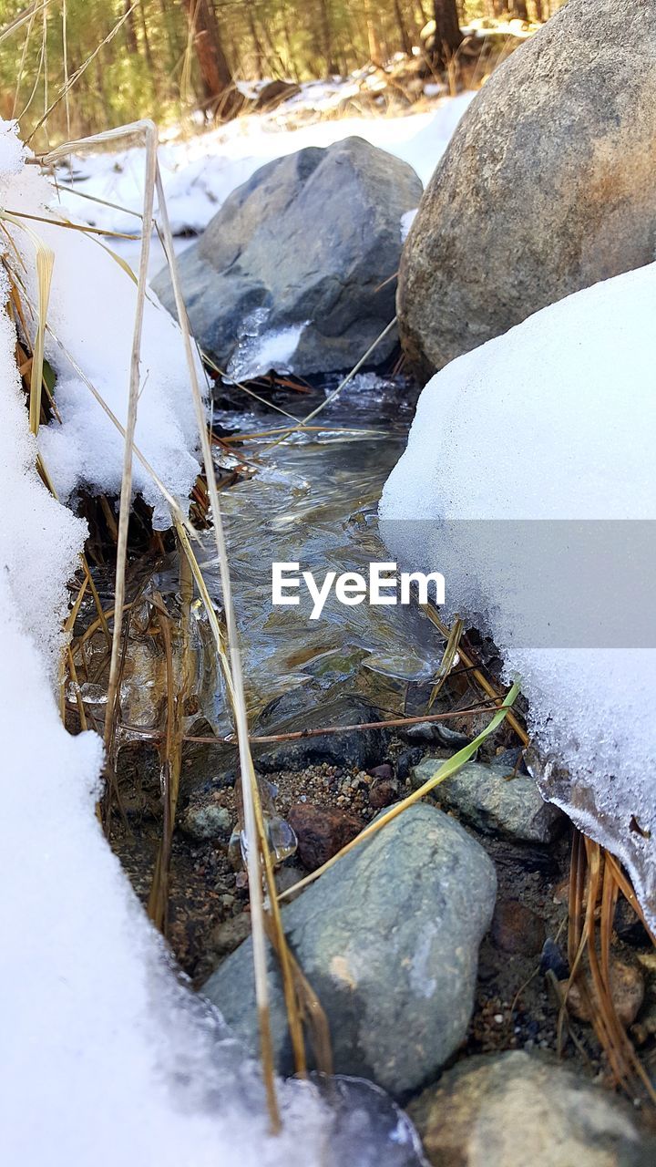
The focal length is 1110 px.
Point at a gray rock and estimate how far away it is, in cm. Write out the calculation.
Pixel: (383, 953)
Opposite edges: (285, 1071), (472, 841)
Size in the image = √((472 − 285)² + (1071 − 841)²) = 296 px
True size ≈ 20.5 cm
Depth = focal length × true size ÷ size in the image = 1110 × 20.5 ÷ 296 = 76.9 cm
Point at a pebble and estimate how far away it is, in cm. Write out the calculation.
Pixel: (321, 832)
Opposite edges: (295, 834), (361, 825)
Size in the image = √((361 − 295)² + (834 − 825)²) = 67 px
True size ≈ 5.5 cm
Depth = focal length × true size ÷ size in the image = 1110 × 5.5 ÷ 67 = 91.1 cm
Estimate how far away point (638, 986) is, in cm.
79.1
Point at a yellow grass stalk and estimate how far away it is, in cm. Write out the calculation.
Pixel: (240, 693)
Opposite edges: (162, 190), (274, 1128)
Size in the image = √((274 − 162)² + (1128 − 190)²) = 945 px
True size ≈ 58.9 cm
Depth = focal length × true size ÷ size in the image = 1110 × 58.9 ÷ 945 = 69.2 cm
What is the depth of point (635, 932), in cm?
82.5
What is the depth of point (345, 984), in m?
0.744
